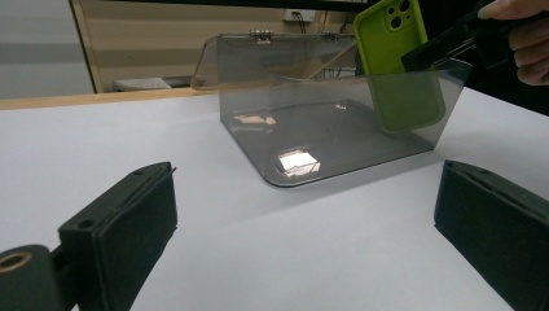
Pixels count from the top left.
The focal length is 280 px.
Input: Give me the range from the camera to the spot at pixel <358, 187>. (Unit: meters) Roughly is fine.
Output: It's roughly 0.26 m from the lens.
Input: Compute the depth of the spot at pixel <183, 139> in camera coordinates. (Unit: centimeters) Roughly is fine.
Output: It's about 30 cm away.
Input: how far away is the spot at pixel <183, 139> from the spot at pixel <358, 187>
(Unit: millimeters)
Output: Around 187 mm, point to point.
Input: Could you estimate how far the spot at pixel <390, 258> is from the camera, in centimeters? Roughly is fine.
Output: The camera is 19 cm from the spot at pixel <390, 258>.
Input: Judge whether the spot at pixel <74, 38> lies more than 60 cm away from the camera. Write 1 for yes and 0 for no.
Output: 1
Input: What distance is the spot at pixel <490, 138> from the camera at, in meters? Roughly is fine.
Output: Maybe 0.37 m.
